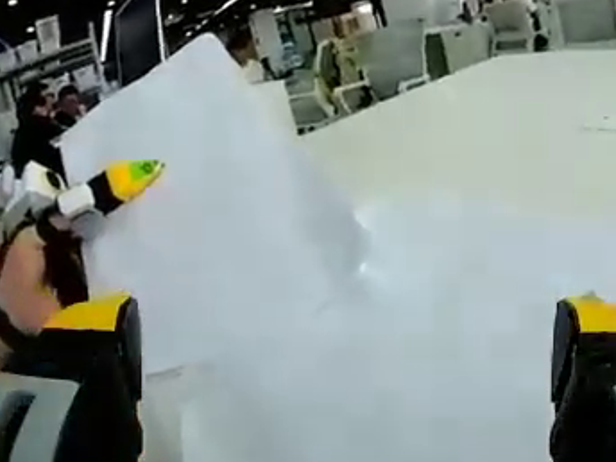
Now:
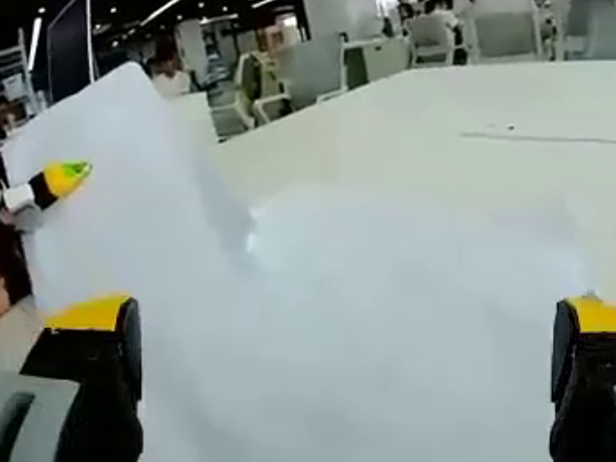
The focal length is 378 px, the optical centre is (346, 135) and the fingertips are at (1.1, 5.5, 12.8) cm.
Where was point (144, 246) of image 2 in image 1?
[223, 259]
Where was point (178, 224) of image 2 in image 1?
[264, 234]
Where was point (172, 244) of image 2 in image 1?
[258, 258]
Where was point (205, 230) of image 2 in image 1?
[292, 234]
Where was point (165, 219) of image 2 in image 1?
[249, 228]
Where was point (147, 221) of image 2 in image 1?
[227, 229]
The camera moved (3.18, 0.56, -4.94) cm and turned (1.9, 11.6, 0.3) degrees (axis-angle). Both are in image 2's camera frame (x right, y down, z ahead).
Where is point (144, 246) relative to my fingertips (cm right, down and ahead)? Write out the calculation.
In image 1: (223, 259)
Lens distortion: too large to triangulate
Depth by eye ≈ 28.6 cm
Right of the camera ≈ -17.6 cm
Down from the camera ≈ 9.7 cm
From the fingertips = (right, down, depth) - fingertips = (-17.6, 9.7, 28.6) - (1.1, 5.5, 12.8) = (-18.7, 4.2, 15.8) cm
Is that point where the fingertips would close? no
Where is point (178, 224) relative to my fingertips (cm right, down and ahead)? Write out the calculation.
In image 1: (264, 234)
Lens distortion: too large to triangulate
Depth by eye ≈ 30.5 cm
Right of the camera ≈ -14.9 cm
Down from the camera ≈ 7.9 cm
From the fingertips = (right, down, depth) - fingertips = (-14.9, 7.9, 30.5) - (1.1, 5.5, 12.8) = (-16.0, 2.4, 17.7) cm
Is that point where the fingertips would close? no
